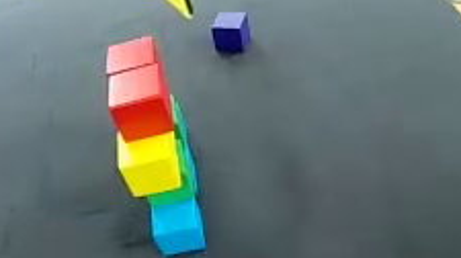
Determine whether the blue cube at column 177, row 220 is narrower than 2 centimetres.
No

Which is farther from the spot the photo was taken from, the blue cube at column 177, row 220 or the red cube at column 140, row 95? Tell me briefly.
My answer is the blue cube.

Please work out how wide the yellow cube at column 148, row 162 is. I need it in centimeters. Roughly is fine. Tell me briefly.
My estimate is 3 centimetres.

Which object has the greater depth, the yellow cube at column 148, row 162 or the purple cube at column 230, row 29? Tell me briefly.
The purple cube is further away.

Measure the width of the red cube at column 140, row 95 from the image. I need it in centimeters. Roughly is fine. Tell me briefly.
3 centimetres

